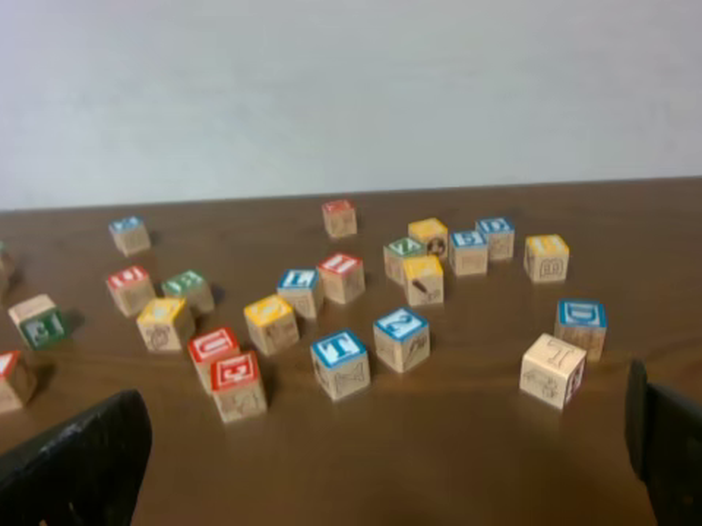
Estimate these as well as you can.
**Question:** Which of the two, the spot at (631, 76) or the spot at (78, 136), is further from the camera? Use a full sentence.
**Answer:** Checking the spot at (631, 76) against the spot at (78, 136), the farther from the camera turns out to be the spot at (78, 136).

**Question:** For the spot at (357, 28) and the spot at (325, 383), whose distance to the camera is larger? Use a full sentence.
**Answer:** Between the spot at (357, 28) and the spot at (325, 383), the greater distance from the camera belongs to the spot at (357, 28).

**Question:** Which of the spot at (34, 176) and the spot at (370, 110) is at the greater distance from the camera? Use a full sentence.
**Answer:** Seen from the camera, of the spot at (34, 176) and the spot at (370, 110) the further one is the spot at (34, 176).

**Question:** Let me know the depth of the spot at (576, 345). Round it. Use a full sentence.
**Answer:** The depth at the spot at (576, 345) is 32cm.

